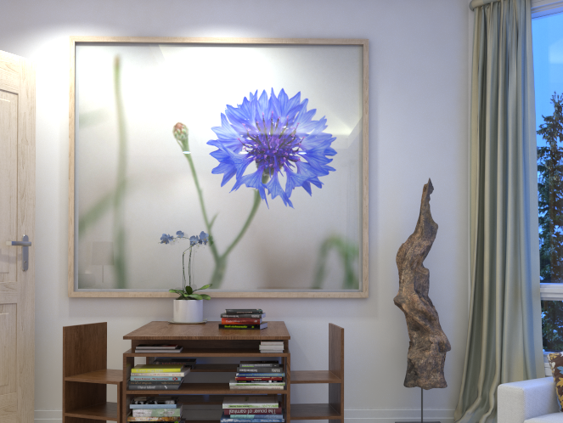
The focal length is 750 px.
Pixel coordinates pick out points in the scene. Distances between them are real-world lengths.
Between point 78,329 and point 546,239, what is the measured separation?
2510mm

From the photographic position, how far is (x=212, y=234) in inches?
167

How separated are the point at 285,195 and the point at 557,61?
163 cm

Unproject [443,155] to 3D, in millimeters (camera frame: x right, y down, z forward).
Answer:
(923, -315, 4313)

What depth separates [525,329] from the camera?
3.94 metres

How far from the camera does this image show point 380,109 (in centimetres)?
432

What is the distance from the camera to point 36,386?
4151 millimetres

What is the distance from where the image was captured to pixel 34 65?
4.12m

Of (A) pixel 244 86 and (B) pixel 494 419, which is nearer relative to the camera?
(B) pixel 494 419

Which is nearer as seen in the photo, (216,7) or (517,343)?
(517,343)

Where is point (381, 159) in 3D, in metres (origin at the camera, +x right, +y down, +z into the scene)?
(0.57, -0.29, 4.30)

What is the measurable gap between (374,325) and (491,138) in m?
1.22

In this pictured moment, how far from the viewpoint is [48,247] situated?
421 cm

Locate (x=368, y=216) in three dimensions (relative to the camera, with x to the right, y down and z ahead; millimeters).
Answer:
(488, 28, 4245)

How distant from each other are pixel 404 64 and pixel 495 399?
1.93 meters

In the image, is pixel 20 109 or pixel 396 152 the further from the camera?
pixel 396 152

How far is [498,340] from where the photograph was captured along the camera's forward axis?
4.00m

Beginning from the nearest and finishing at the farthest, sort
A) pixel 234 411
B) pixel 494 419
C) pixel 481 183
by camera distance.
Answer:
pixel 234 411 < pixel 494 419 < pixel 481 183

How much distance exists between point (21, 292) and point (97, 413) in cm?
80

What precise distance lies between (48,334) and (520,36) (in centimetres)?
305

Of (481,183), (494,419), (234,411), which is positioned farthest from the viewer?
(481,183)

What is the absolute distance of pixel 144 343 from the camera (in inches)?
138

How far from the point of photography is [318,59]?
4321mm
